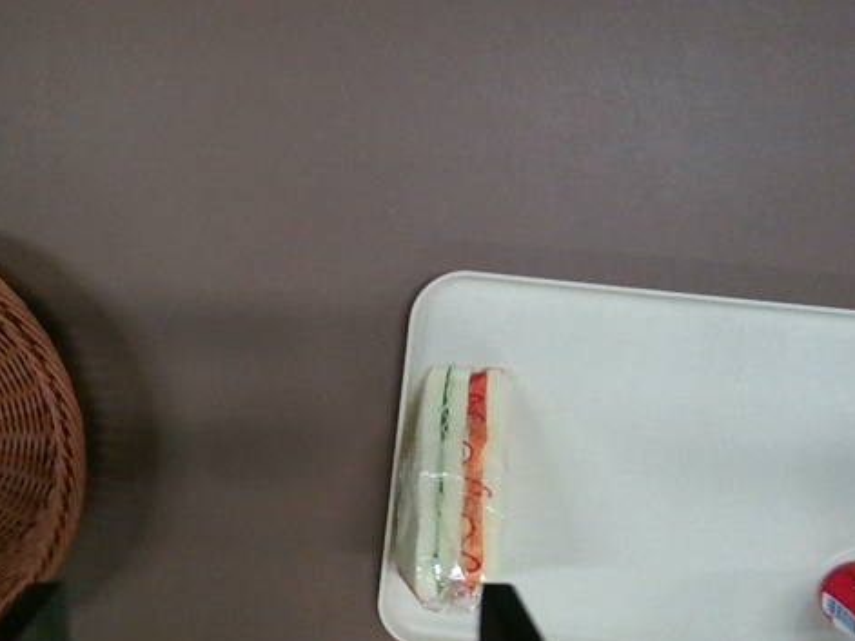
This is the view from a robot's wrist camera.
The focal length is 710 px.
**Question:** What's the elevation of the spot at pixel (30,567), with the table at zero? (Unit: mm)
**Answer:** about 48 millimetres

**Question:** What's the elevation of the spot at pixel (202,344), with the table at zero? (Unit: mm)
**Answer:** about 0 millimetres

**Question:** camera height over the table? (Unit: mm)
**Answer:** about 452 millimetres

